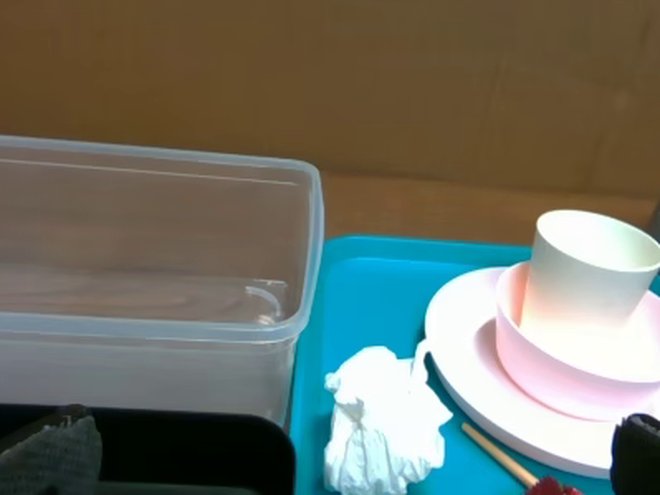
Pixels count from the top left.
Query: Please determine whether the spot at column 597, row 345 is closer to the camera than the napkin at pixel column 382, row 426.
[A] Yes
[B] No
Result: B
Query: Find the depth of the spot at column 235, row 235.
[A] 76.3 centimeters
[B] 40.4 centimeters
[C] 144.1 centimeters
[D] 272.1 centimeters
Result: B
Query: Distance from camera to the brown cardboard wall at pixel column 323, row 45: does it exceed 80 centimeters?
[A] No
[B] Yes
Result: A
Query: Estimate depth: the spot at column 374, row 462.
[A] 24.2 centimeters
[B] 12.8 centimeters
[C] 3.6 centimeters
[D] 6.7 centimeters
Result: A
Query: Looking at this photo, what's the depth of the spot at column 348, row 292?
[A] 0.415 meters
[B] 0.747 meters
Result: A
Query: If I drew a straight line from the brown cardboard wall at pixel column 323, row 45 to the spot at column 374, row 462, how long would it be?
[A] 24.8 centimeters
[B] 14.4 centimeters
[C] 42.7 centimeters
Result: C
